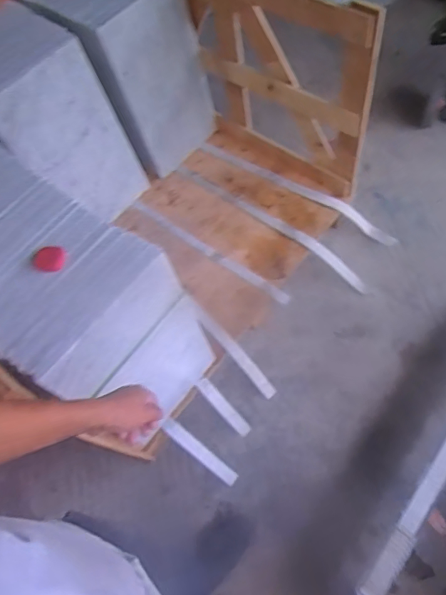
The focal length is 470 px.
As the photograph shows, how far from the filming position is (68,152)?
1455mm

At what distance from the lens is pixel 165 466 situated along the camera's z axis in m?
1.49

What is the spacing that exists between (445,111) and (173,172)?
1094 millimetres

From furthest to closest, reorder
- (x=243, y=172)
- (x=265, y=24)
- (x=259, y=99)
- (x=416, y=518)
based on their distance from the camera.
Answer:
(x=243, y=172) > (x=259, y=99) > (x=265, y=24) > (x=416, y=518)

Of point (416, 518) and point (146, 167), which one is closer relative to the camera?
point (416, 518)

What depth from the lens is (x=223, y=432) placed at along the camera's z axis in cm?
147.7

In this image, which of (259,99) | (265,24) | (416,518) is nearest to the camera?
(416,518)

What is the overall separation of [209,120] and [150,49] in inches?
16.29

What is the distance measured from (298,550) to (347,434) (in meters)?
0.34

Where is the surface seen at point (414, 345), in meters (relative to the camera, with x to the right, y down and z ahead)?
(0.616, 0.154, 1.495)

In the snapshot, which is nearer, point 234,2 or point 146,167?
point 234,2

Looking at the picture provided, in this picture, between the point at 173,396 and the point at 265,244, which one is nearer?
the point at 173,396

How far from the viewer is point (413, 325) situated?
1.51m

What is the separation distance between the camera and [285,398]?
148.2 cm

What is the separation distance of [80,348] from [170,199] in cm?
100.2

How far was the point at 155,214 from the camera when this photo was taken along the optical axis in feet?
5.67

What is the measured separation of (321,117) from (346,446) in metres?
0.99

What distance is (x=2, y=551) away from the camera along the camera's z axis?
316mm

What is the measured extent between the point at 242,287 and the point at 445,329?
66.8 centimetres

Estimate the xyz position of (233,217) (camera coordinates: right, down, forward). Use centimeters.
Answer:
(3.8, -28.7, 166.1)

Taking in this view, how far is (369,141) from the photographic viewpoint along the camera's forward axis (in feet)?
5.73

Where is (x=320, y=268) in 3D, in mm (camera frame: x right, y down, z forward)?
(334, -100, 1587)

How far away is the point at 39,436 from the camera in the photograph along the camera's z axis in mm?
578
